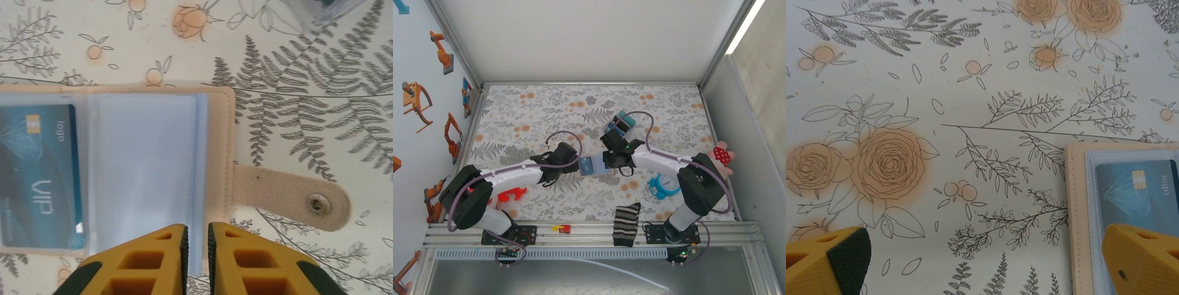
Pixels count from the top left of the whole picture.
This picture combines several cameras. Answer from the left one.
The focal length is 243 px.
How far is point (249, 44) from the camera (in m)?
0.130
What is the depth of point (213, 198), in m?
0.137
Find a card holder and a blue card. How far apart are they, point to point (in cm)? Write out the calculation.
Card holder: pixel (147, 166), depth ~ 13.9 cm
Blue card: pixel (36, 178), depth ~ 14.6 cm
Offset in the image plane ~ 7.0 cm
Depth offset = 14.6 - 13.9 = 0.7 cm
Distance = sqrt(offset in the image plane**2 + depth offset**2) = sqrt(7.0**2 + 0.7**2) = 7.0 cm
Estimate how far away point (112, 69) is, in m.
0.140
